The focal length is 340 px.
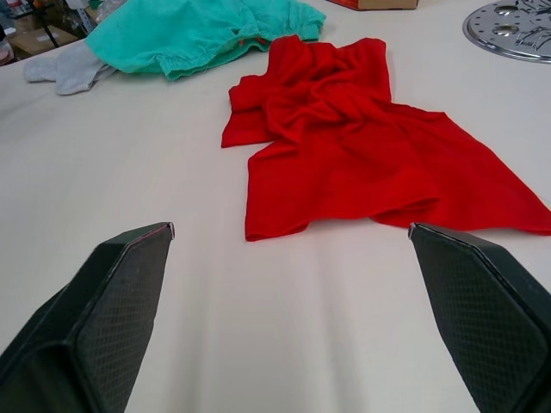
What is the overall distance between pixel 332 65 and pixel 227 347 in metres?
0.299

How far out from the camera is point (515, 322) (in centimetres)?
6.0

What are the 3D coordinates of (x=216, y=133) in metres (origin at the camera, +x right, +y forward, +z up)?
(-0.063, 0.367, 0.076)

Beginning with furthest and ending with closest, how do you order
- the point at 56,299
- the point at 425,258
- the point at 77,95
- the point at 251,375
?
1. the point at 77,95
2. the point at 251,375
3. the point at 425,258
4. the point at 56,299

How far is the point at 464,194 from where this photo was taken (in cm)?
25.1

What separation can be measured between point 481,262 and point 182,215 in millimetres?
251

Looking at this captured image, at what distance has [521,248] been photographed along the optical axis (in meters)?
0.216

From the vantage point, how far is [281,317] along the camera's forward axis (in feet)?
0.691

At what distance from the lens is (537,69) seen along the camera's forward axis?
0.354 m

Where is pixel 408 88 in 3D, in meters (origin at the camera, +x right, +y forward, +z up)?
(0.151, 0.380, 0.130)

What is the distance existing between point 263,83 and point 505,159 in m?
0.250

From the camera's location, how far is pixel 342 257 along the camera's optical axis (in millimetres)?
233

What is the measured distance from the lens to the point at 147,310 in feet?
0.273

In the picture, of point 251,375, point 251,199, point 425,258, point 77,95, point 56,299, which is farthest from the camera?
point 77,95

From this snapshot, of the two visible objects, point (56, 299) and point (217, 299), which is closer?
point (56, 299)

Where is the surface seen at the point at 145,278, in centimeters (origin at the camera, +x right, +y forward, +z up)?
(-3.1, 8.1, -1.8)

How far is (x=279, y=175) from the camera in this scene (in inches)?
11.64

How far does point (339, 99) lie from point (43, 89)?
17.74 inches

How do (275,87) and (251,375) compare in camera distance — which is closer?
(251,375)

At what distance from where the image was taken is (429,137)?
0.303 m

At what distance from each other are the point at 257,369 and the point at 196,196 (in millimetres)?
162

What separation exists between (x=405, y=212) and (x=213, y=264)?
0.145 meters
